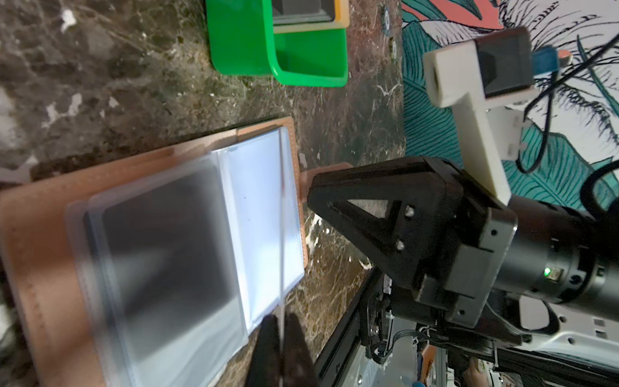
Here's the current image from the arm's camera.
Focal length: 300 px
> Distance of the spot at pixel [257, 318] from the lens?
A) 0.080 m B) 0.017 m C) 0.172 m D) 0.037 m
C) 0.172 m
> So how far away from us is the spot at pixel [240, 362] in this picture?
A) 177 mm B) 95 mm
A) 177 mm
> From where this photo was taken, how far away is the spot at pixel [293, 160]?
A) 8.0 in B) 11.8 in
A) 8.0 in
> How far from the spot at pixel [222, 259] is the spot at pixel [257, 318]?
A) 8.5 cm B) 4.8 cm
B) 4.8 cm
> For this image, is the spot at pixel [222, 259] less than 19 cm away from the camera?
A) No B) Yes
B) Yes
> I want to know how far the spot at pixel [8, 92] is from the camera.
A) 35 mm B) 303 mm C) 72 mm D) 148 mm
C) 72 mm
